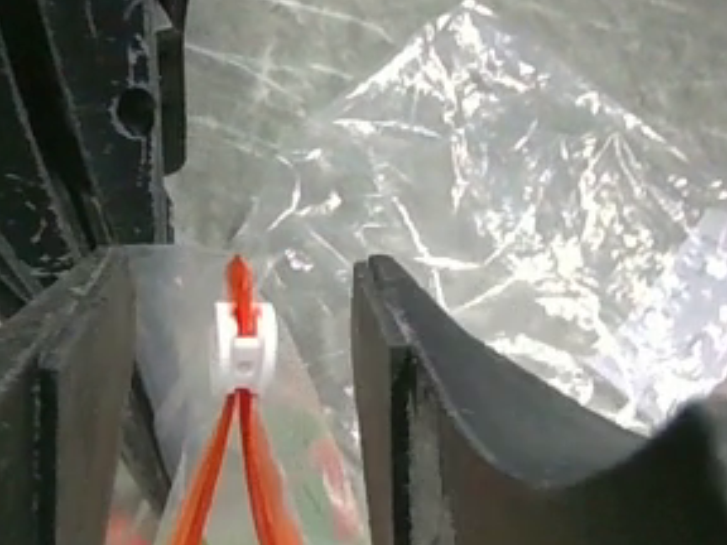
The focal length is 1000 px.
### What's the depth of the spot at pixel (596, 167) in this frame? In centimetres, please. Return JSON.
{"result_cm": 55.5}

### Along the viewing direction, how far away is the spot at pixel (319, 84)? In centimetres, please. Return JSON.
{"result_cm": 57.7}

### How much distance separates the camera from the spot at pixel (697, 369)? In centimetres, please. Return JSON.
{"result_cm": 49.5}

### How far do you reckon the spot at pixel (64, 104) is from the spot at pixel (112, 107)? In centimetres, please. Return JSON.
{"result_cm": 0.9}

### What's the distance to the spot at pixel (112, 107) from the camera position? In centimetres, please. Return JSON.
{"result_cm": 17.4}

